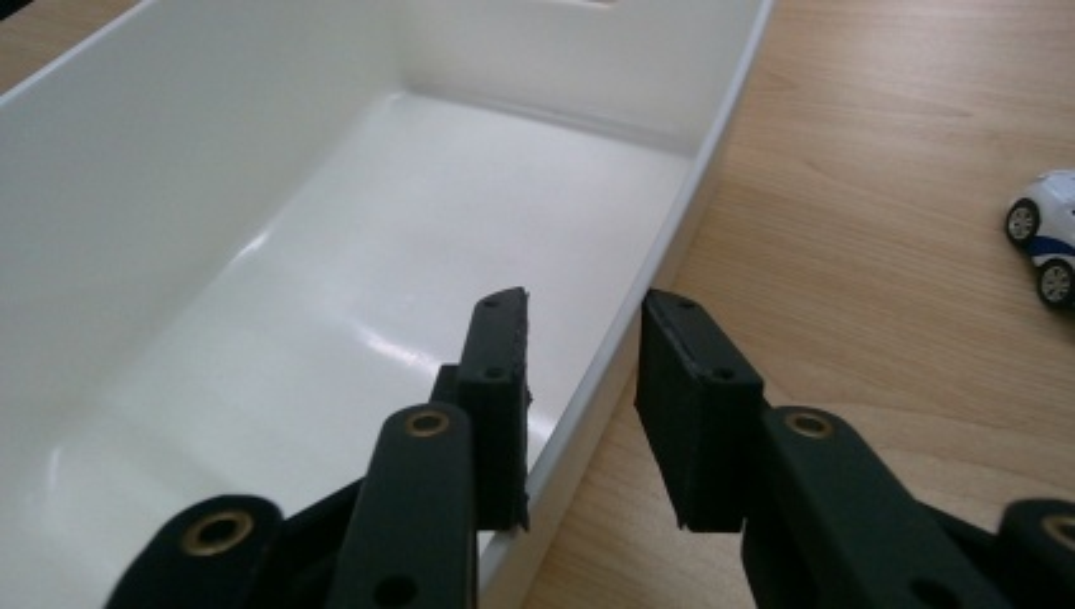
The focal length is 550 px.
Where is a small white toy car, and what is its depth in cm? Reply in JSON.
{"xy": [1045, 234], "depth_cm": 18.4}
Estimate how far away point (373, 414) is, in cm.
19.7
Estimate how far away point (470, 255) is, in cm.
23.2
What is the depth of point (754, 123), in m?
0.253
